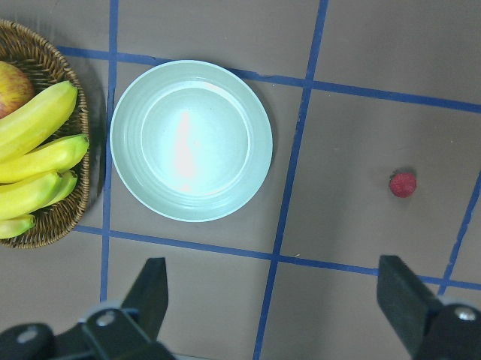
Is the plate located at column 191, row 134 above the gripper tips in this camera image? Yes.
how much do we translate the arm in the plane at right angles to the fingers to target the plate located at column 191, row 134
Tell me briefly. Roughly 8.7 centimetres to the left and 3.5 centimetres up.
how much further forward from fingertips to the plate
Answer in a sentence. That'd be 29.2 centimetres.
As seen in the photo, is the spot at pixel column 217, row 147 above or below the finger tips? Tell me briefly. In the photo, the spot at pixel column 217, row 147 is above the finger tips.
